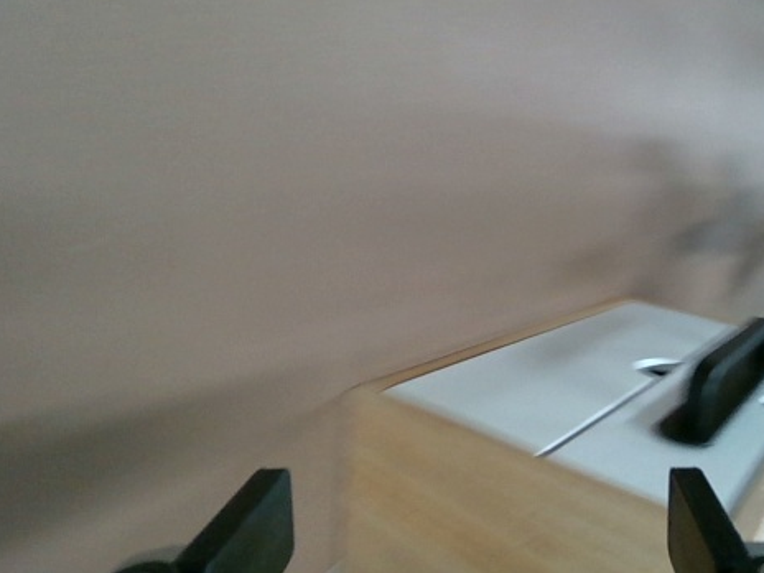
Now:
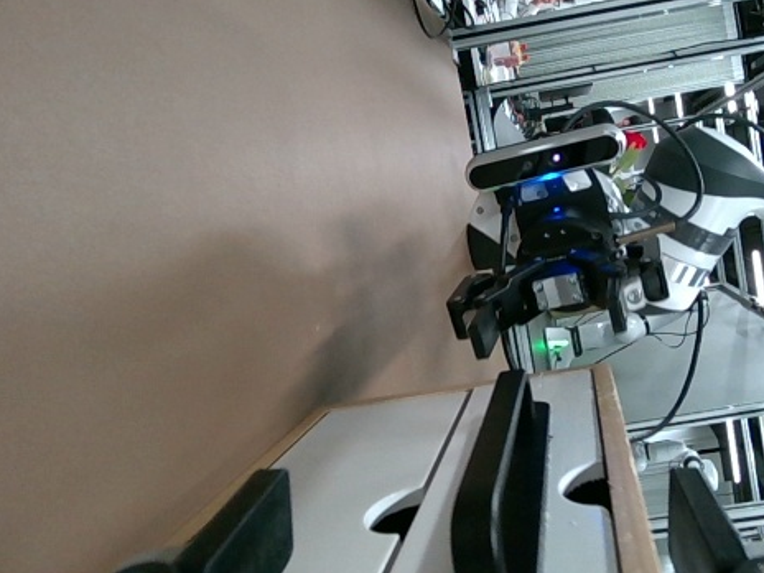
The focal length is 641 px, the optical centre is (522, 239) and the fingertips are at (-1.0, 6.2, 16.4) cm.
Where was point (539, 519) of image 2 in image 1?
[738, 404]
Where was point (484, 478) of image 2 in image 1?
[719, 354]
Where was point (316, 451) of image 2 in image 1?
[617, 320]
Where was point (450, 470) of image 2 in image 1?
[697, 357]
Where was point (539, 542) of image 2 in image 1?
[733, 413]
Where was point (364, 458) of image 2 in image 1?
[646, 335]
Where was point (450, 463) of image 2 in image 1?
[699, 355]
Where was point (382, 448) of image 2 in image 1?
[659, 334]
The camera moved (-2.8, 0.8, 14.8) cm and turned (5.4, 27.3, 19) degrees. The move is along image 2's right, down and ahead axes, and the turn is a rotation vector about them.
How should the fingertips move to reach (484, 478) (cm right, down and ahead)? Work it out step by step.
Match in image 1: (719, 354)
Lens distortion: small
With the camera's turn undone = (719, 354) rotated by (-5.4, -27.3, -19) degrees = (449, 392)
Disparity in y = 392 - 478 = -86 px
Pixels from centre = 392 - 239 = 153 px
Depth = (focal length × move down - pixels from centre × move ahead) / disparity = (641 × 0.8 - 153 × 14.8) / (-86) = (512.8 - 2264.4) / (-86) = -1751.6 / (-86) = 20.4 cm
Right of the camera = (x - centre x) × depth / focal length = (484 - 522) × 20.4 / 641 = -1.2 cm
Down from the camera = (y - centre y) × depth / focal length = (478 - 239) × 20.4 / 641 = 7.6 cm
From the fingertips = (right, down, depth) - fingertips = (-1.2, 7.6, 20.4) - (-1.0, 6.2, 16.4) = (-0.2, 1.4, 4.0) cm
Between the fingers? no
